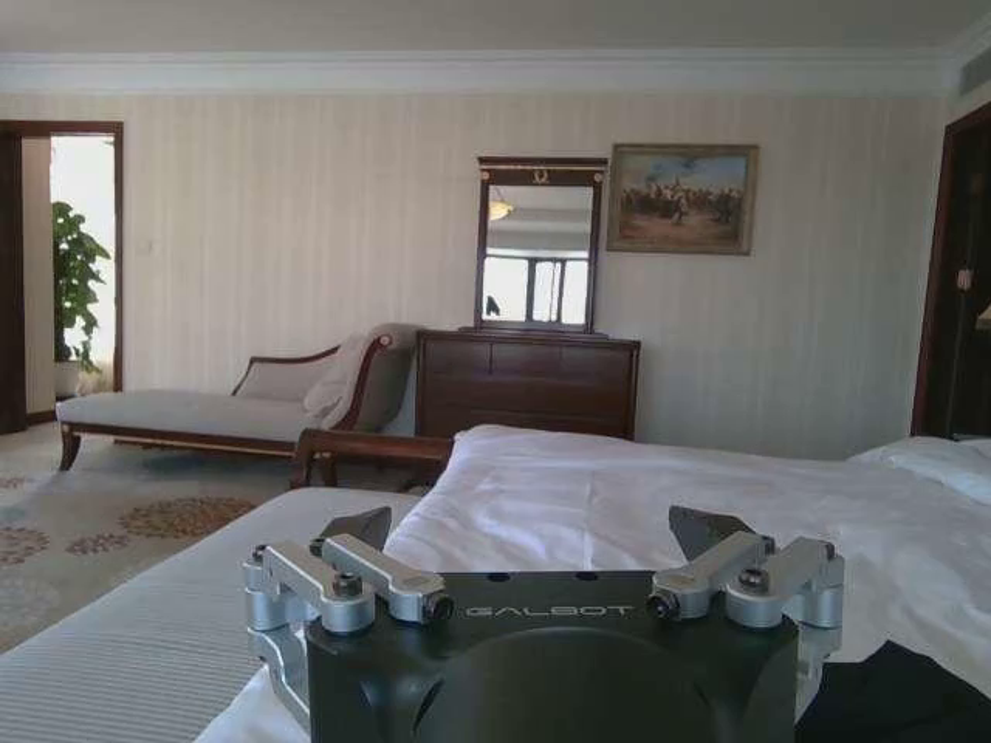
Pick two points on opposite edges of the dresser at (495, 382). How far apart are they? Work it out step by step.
True span ≈ 113.7 cm
Edge pixels: (417, 382), (636, 384)
Span in pixels = √((636 - 417)² + (384 - 382)²) = 219 px
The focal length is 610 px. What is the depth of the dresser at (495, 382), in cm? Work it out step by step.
Depth = focal length × true span / span in pixels = 610 × 113.7 / 219 = 316.7 cm
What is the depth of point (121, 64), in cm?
379.0
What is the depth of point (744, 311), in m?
3.44
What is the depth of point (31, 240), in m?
4.15
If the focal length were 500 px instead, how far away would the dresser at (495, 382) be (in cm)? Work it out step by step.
Depth = focal length × true span / span in pixels = 500 × 113.7 / 219 = 259.6 cm
